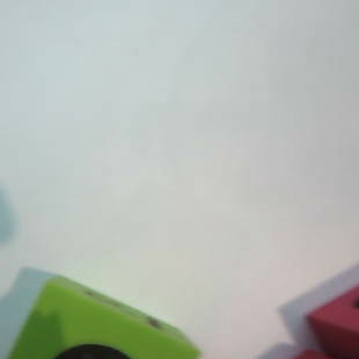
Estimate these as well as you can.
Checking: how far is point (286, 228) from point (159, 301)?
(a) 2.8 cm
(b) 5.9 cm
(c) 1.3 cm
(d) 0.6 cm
b
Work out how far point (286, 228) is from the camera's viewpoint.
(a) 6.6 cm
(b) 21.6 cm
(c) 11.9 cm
b
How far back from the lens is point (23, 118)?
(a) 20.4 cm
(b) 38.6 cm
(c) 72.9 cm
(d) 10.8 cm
a
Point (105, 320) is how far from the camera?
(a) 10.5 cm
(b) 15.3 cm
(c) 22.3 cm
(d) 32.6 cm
b
